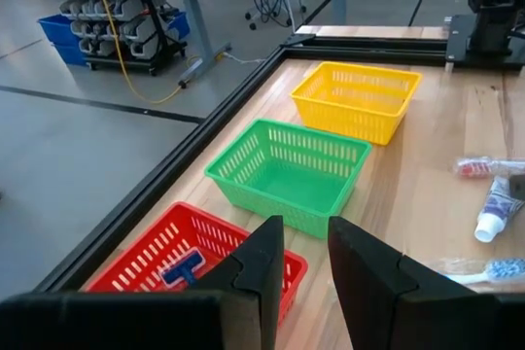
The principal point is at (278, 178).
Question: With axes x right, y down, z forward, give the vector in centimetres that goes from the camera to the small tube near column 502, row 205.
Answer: (21.7, 2.7, 30.3)

